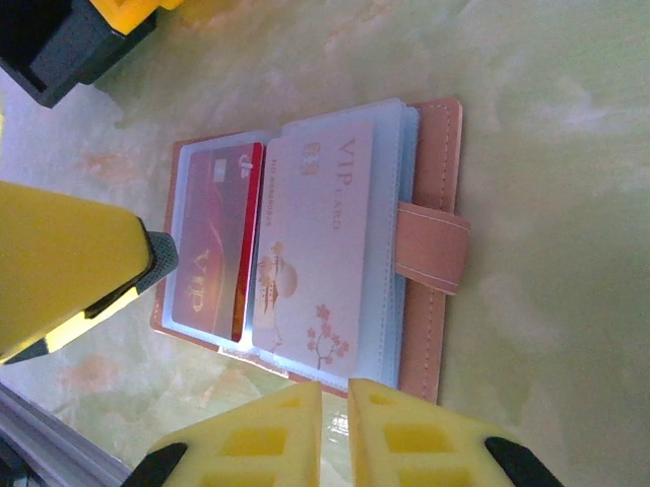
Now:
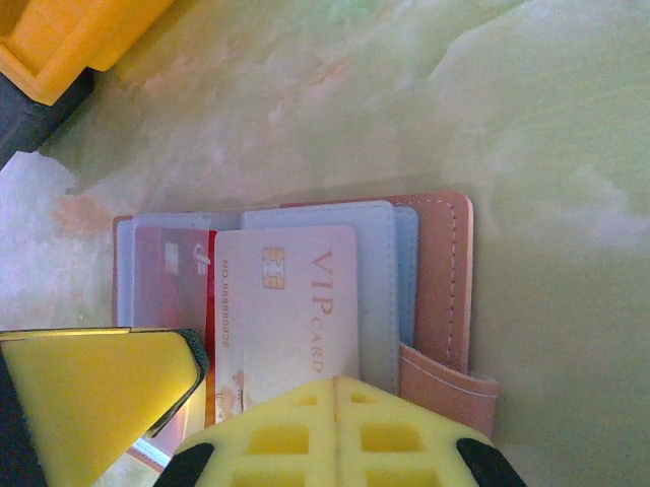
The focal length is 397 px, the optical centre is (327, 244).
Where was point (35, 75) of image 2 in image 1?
[119, 5]
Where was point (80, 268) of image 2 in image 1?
[135, 183]
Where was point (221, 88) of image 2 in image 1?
[283, 24]
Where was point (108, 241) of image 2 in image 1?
[164, 158]
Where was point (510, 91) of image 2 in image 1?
[519, 23]
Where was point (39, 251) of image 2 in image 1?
[91, 172]
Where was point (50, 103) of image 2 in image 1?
[125, 33]
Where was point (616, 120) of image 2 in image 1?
[591, 42]
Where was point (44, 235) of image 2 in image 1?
[97, 158]
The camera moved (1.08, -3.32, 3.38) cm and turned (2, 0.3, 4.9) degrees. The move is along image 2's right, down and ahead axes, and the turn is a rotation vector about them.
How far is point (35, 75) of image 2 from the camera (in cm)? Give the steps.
Same point in image 1: (119, 5)
Lens distortion: small
Corrected for the turn = (119, 5) rotated by (-2, -0.3, -4.9) degrees = (102, 41)
Disparity in x = 102 - 35 = 67 px
Pixels from centre = 102 - 327 = -225 px
Depth = (focal length * move right - pixels from centre * move ahead) / disparity = (397 * 1.08 - (-225) * 3.38) / 67 = (428.76 - (-760.5)) / 67 = 1189.26 / 67 = 17.8 cm
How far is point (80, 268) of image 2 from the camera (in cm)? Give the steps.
Same point in image 1: (135, 183)
Lens distortion: small
Corrected for the turn = (135, 183) rotated by (-2, -0.3, -4.9) degrees = (129, 214)
Disparity in y = 214 - 268 = -54 px
Pixels from centre = 214 - 244 = -30 px
Depth = (focal length * move down - pixels from centre * move ahead) / disparity = (397 * (-3.32) - (-30) * 3.38) / (-54) = (-1318.04 - (-101.4)) / (-54) = -1216.64 / (-54) = 22.5 cm
